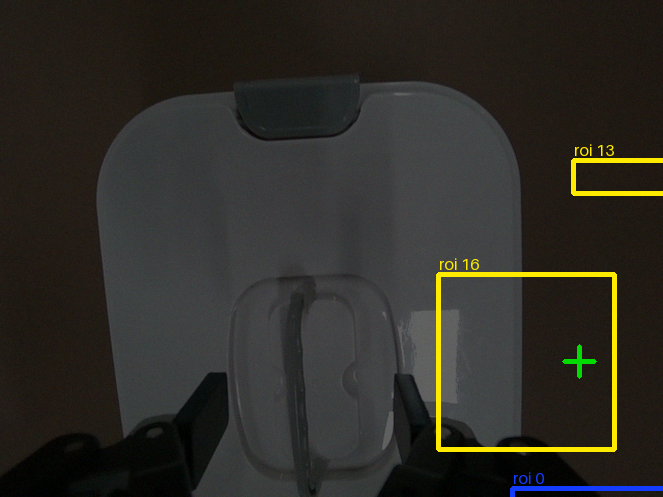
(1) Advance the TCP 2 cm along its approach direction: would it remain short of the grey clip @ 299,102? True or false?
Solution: true
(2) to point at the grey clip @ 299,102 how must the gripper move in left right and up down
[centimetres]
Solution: left: 0.8 cm, up: 13.4 cm
